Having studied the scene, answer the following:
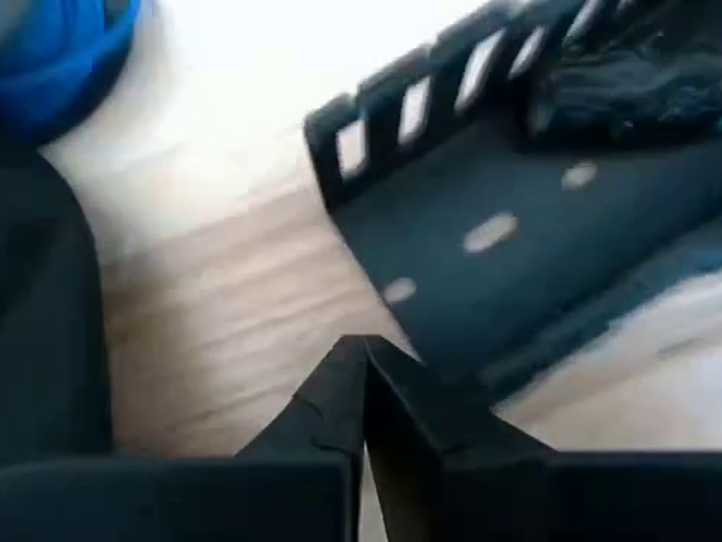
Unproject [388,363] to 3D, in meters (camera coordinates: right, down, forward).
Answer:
(0.005, 0.017, 0.089)

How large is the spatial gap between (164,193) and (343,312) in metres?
0.052

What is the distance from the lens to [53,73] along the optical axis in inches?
4.02

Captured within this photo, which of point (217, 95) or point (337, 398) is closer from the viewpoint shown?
point (337, 398)

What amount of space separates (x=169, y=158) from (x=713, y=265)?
0.123 meters

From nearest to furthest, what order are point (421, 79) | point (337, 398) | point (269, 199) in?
point (337, 398) < point (421, 79) < point (269, 199)

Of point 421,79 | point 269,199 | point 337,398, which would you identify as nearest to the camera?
point 337,398

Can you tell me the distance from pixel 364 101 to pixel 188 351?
0.218 ft

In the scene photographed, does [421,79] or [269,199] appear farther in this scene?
[269,199]

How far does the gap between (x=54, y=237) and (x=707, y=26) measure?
0.157 metres

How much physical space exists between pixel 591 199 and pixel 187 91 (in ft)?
0.324

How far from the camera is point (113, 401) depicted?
0.108 m

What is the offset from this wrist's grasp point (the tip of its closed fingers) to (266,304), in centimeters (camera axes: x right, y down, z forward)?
(-2.3, -1.2, 0.1)

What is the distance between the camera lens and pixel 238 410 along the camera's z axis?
0.107 meters

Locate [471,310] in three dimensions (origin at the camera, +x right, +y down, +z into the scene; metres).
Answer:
(0.023, 0.009, 0.107)

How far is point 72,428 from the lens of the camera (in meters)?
0.096

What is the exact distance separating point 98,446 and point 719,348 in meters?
0.133

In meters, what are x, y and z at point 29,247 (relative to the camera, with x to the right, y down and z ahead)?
(-0.075, -0.005, 0.105)

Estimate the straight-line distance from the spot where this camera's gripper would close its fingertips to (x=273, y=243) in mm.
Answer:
35

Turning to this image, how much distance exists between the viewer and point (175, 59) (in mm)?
120

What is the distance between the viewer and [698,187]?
0.109 m

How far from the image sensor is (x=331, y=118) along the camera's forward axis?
0.296ft

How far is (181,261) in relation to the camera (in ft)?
0.369

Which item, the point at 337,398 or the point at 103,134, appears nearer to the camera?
the point at 337,398

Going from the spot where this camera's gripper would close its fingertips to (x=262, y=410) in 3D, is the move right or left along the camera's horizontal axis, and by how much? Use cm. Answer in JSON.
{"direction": "left", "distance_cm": 2.4}

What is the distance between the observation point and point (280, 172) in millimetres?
115
